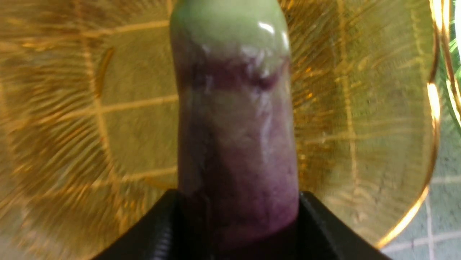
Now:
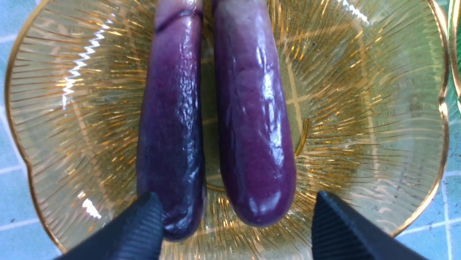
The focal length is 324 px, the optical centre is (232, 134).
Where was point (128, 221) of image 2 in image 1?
on the gripper
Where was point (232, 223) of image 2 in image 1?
hidden
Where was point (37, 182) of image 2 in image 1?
out of view
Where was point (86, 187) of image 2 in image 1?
out of view
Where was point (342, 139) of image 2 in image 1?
[317, 132]
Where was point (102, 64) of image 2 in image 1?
[31, 15]
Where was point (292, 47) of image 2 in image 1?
hidden
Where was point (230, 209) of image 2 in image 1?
hidden
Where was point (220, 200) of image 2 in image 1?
hidden
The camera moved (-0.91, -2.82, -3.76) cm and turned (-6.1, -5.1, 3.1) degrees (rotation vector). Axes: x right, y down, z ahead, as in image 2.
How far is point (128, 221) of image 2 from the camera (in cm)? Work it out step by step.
Match in image 1: it moves with the camera, so can't triangulate
Depth by eye ≈ 9.1 cm
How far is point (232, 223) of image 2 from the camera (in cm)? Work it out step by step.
Match in image 1: hidden, so can't triangulate
Depth by eye ≈ 23.6 cm
